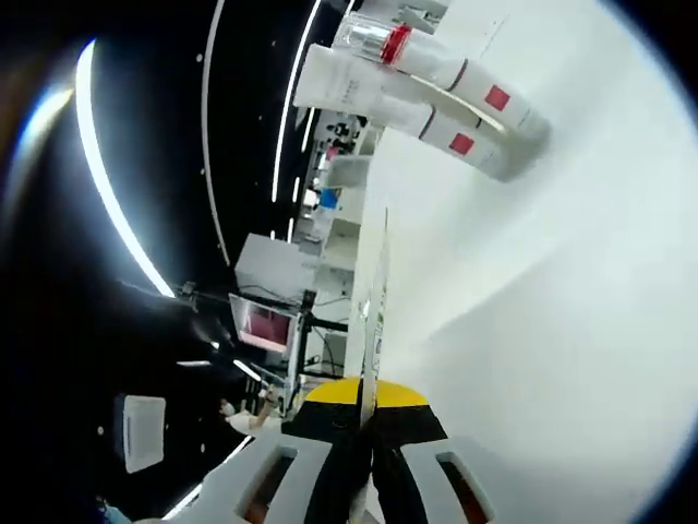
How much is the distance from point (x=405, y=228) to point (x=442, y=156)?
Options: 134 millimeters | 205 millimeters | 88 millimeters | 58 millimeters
134 millimeters
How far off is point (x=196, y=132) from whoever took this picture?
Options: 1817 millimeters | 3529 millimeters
1817 millimeters
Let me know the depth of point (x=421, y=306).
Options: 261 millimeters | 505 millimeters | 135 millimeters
261 millimeters
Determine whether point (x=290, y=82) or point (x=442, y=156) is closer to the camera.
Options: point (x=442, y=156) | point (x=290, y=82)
point (x=442, y=156)
